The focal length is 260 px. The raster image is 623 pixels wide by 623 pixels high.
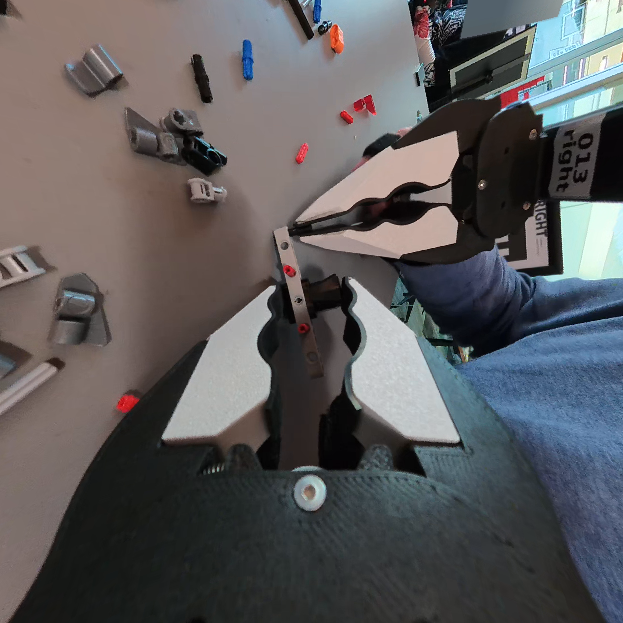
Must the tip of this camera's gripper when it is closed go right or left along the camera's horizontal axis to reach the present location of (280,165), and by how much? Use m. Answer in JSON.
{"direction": "left", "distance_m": 0.019}

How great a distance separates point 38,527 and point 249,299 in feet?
0.343

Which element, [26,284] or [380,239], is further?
[380,239]

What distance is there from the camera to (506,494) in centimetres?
5.2

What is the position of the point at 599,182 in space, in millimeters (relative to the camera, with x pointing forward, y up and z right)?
(134, 66, 148)

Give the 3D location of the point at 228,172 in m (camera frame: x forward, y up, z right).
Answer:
(0.130, 0.069, -0.041)

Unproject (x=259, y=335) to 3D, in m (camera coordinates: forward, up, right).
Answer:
(0.095, -0.009, -0.019)

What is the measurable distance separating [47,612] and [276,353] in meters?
0.118

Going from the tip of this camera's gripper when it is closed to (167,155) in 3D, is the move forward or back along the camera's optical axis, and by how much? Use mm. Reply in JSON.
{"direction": "back", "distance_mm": 48}

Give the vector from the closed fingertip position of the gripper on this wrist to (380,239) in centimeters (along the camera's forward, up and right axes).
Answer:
(0.3, 2.7, 4.1)

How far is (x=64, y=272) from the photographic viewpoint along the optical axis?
0.082 meters

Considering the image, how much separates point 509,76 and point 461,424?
183.5cm

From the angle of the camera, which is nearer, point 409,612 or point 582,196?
point 409,612

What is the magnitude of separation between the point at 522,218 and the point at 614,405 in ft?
0.481

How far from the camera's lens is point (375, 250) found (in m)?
0.159

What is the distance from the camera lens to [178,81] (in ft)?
0.363

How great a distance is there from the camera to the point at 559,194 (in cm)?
15.8

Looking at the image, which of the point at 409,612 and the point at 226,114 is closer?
the point at 409,612

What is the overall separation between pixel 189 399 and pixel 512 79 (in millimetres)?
1880

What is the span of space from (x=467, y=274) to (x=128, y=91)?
0.320 meters

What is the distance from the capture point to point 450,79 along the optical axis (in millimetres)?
1254

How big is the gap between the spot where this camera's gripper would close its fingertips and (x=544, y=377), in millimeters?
226

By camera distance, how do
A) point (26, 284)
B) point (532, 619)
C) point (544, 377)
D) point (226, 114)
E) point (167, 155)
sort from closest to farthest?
point (532, 619), point (26, 284), point (167, 155), point (226, 114), point (544, 377)

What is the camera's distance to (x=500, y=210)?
0.550 feet

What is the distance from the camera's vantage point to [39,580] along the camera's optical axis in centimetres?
4.2

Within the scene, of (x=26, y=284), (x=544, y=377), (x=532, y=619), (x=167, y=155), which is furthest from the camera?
(x=544, y=377)

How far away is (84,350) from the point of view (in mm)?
85
